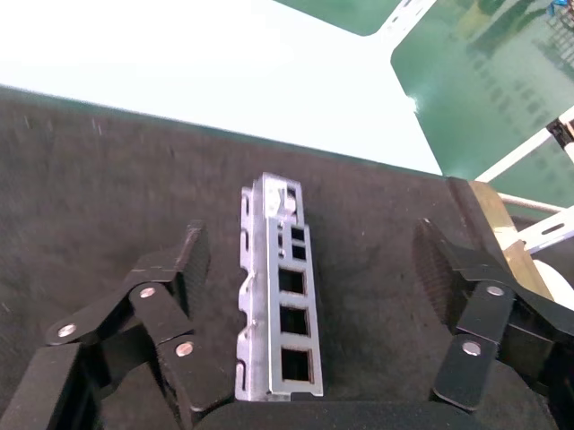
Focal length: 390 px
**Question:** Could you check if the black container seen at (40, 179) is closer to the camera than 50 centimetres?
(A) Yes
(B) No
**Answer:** A

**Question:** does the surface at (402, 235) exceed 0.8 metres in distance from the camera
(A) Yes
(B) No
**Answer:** B

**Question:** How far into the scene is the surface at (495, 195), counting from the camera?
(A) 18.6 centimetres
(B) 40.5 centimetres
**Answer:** B

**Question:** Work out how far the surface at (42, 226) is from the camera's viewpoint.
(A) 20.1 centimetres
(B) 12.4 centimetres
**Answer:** A

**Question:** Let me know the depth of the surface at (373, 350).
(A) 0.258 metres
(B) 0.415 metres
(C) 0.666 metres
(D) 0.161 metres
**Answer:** A

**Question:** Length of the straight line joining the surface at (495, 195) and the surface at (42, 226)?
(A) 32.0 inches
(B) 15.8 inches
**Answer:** B

